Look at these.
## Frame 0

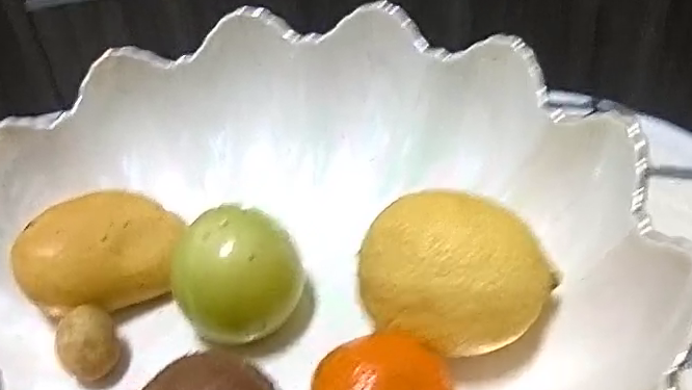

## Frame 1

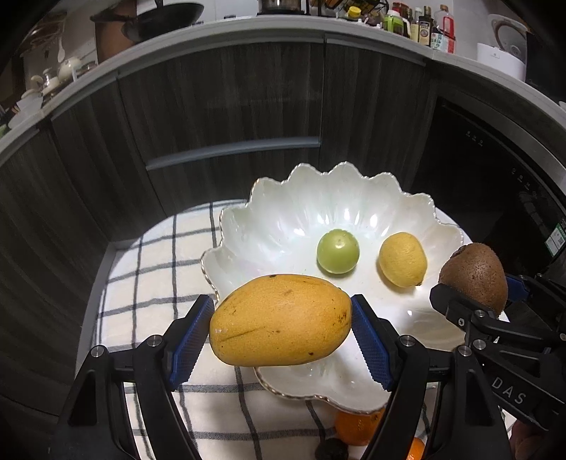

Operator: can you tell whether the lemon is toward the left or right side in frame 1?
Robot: right
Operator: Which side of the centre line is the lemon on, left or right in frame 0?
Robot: right
